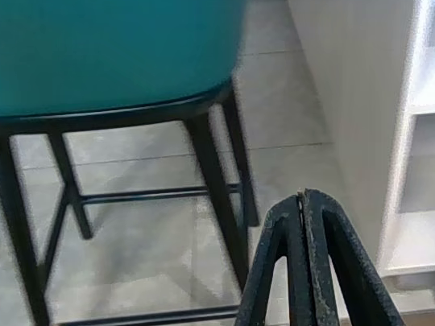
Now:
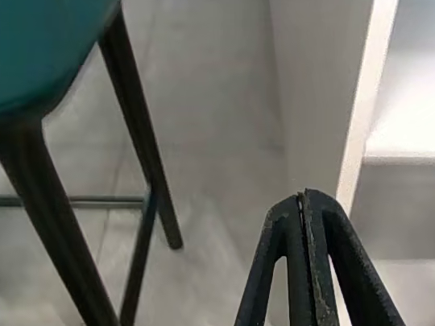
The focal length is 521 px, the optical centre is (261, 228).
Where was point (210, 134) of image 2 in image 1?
[265, 138]
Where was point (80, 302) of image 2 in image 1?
[225, 236]
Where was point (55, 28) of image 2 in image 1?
[236, 43]
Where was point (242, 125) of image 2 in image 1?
[290, 129]
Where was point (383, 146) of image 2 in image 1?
[427, 105]
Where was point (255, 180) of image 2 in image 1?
[309, 169]
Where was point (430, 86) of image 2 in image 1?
out of view
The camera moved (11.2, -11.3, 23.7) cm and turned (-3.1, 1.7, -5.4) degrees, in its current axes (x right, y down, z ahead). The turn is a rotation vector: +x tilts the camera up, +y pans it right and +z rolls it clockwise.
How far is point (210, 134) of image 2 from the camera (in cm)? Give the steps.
Same point in image 1: (265, 138)
Lens distortion: small
Without the rotation = (265, 138) rotated by (3.1, -1.7, 5.4) degrees = (259, 109)
Disparity in x = 259 - 210 = 49 px
Pixels from centre = 259 - 261 = -2 px
Depth = (focal length * move right - pixels from centre * move ahead) / disparity = (521 * 11.2 - (-2) * 23.7) / 49 = (5835.2 - (-47.4)) / 49 = 5882.6 / 49 = 120.1 cm
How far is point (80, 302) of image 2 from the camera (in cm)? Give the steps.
Same point in image 1: (225, 236)
Lens distortion: small
Without the rotation = (225, 236) rotated by (3.1, -1.7, 5.4) degrees = (210, 204)
Disparity in x = 210 - 80 = 130 px
Pixels from centre = 210 - 261 = -51 px
Depth = (focal length * move right - pixels from centre * move ahead) / disparity = (521 * 11.2 - (-51) * 23.7) / 130 = (5835.2 - (-1208.7)) / 130 = 7043.9 / 130 = 54.2 cm
